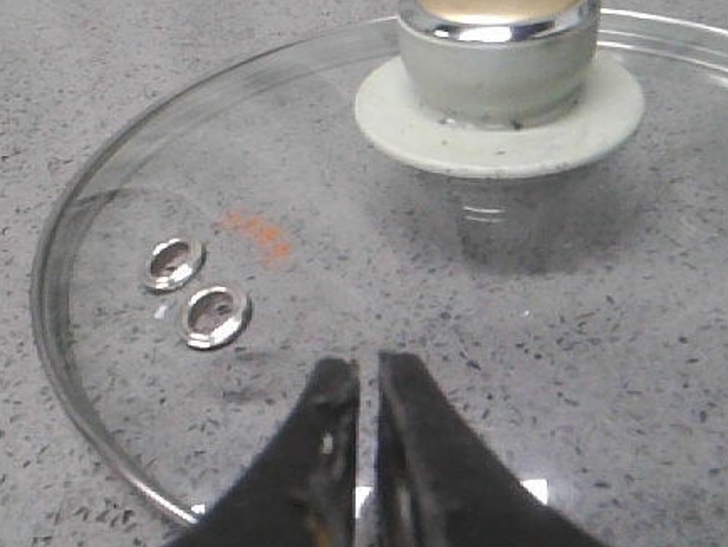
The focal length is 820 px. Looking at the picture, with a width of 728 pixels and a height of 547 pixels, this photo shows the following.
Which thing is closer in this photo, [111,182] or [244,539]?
[244,539]

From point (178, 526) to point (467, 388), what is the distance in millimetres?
64

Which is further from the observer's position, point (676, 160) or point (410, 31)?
point (676, 160)

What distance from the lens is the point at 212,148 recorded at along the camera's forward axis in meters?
0.27

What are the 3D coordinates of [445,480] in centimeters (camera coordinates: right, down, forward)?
(0.8, 2.0, 8.0)

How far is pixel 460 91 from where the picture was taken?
0.19m

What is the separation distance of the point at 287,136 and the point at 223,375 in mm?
108

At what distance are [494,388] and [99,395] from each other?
3.41 inches

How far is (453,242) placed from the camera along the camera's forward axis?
21.9cm

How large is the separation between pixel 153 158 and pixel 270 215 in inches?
2.24

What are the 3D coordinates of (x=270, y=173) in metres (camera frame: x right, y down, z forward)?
(-0.029, -0.031, 0.254)

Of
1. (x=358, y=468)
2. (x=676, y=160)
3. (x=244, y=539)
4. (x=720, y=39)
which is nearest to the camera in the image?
(x=244, y=539)

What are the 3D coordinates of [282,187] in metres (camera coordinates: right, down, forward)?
(-0.025, -0.026, 0.247)

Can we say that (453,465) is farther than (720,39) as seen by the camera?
No

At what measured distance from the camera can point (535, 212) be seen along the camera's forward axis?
22.6cm

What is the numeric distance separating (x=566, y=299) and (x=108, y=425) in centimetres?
10.7

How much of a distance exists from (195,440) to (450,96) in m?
0.10

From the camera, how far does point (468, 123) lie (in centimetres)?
20.1

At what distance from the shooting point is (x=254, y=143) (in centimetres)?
27.0

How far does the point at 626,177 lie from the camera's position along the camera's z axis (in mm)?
236

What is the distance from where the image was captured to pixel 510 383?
0.18 m

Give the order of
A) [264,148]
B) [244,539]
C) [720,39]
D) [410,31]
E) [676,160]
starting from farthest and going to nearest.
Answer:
1. [720,39]
2. [264,148]
3. [676,160]
4. [410,31]
5. [244,539]

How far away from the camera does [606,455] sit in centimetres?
16.2
